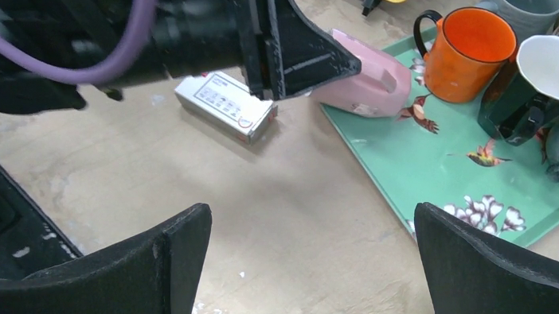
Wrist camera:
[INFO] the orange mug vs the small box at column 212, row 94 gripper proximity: The small box
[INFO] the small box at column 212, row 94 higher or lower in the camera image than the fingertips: Higher
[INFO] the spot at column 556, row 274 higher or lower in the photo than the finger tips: Lower
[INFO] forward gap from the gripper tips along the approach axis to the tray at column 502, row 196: 155 mm
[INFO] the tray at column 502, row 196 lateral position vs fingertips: 226 mm to the right
